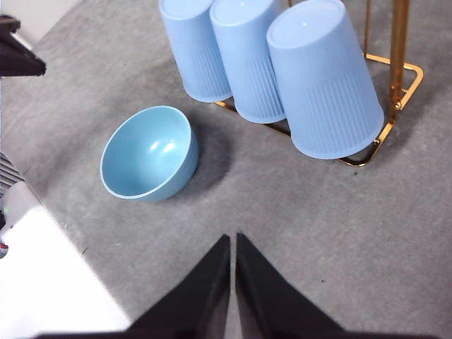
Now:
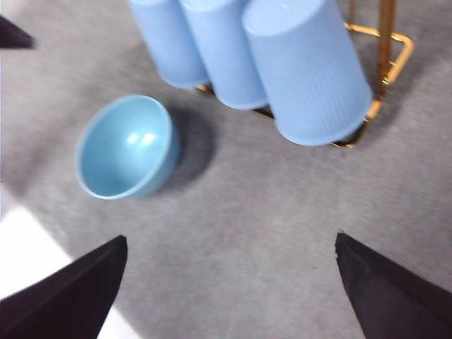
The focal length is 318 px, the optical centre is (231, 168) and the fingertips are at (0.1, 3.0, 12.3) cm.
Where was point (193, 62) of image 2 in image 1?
[217, 76]
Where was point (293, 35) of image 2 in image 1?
[312, 49]
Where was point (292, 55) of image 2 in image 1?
[310, 68]
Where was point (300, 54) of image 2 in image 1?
[317, 68]
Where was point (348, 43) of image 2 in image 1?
[361, 61]
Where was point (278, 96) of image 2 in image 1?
[295, 108]
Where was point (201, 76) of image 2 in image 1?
[224, 91]
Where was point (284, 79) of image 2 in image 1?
[301, 91]
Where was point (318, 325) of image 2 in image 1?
out of view
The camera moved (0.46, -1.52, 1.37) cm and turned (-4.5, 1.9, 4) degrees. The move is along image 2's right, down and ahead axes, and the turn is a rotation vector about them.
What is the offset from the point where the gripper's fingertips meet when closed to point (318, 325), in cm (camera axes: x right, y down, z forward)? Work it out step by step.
In image 1: out of view, so can't triangulate
Depth ≈ 26.1 cm
Right of the camera = (x - centre x) * depth / focal length = (318 - 231) * 26.1 / 318 = 7.1 cm
Down from the camera = (y - centre y) * depth / focal length = (325 - 168) * 26.1 / 318 = 12.9 cm
Offset = (right, down, depth) - fingertips = (7.1, 12.9, 26.1) - (0.1, 3.0, 12.3) = (7.0, 9.9, 13.8) cm
Between the fingers? no
